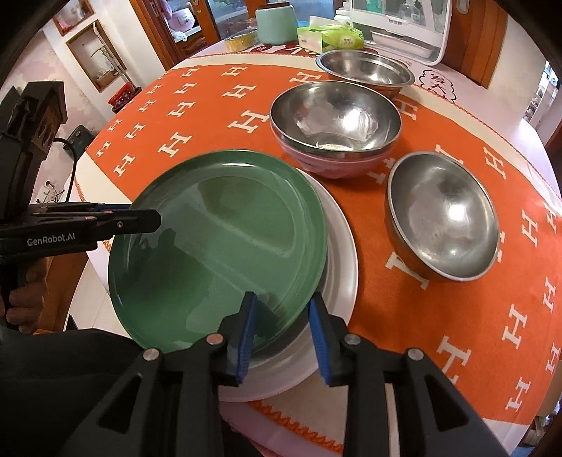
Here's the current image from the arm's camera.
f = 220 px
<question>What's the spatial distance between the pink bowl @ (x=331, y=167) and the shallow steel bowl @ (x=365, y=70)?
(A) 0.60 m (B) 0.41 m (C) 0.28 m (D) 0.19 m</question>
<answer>C</answer>
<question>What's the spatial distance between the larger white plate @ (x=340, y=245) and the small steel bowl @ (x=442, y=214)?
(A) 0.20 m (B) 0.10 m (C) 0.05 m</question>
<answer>B</answer>
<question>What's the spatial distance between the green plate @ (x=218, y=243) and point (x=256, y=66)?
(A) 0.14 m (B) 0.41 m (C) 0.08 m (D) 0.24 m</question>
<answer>B</answer>
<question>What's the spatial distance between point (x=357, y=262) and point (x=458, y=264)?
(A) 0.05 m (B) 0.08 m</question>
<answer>B</answer>
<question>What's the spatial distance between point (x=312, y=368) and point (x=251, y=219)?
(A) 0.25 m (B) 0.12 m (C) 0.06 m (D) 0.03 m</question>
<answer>B</answer>
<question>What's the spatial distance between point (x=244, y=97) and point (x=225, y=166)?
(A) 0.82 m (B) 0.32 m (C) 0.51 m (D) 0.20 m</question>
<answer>D</answer>
